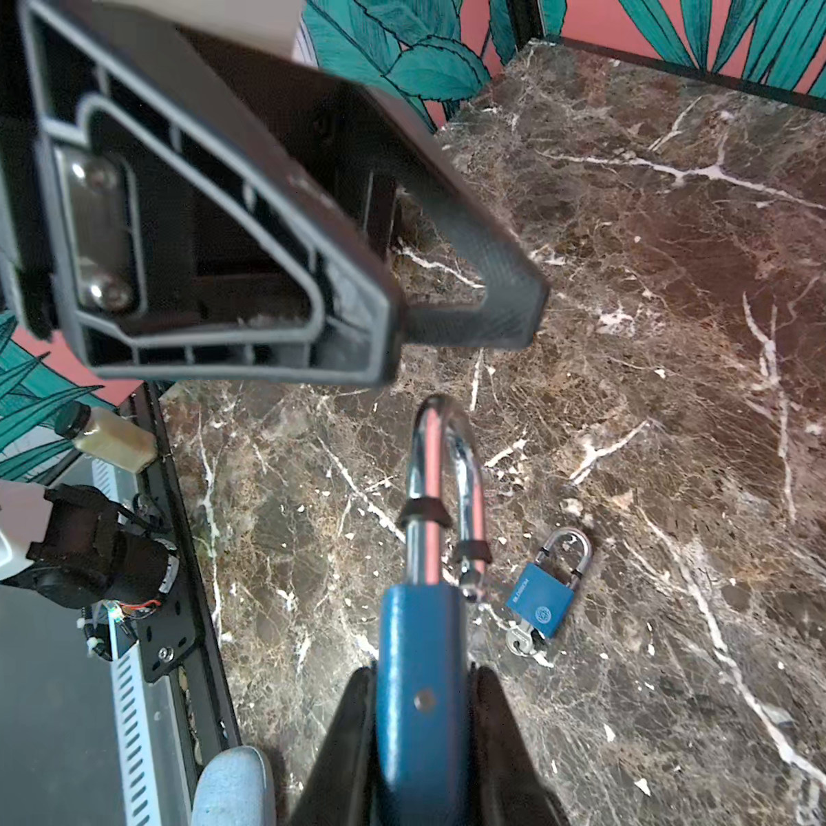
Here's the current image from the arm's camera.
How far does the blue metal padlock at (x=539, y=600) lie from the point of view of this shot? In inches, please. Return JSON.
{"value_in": 12.7}

